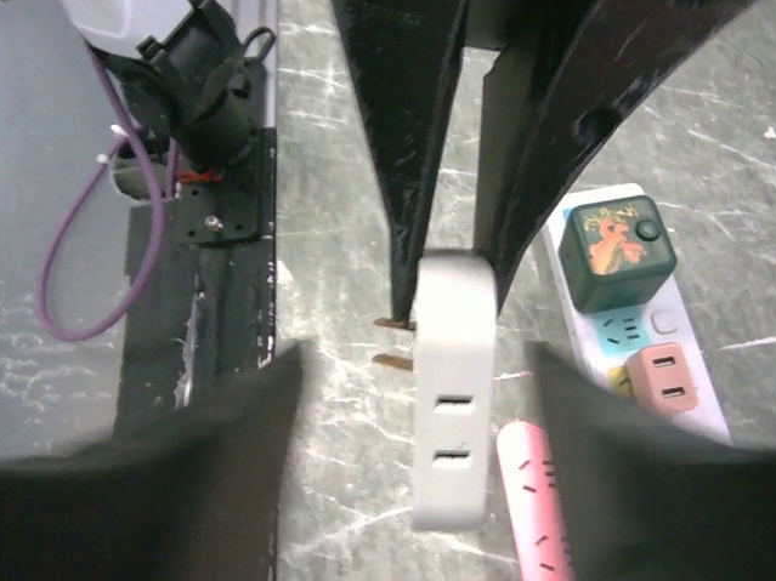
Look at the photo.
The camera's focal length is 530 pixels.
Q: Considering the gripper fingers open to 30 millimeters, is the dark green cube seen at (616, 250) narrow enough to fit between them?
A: no
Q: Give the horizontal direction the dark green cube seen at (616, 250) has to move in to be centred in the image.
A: left
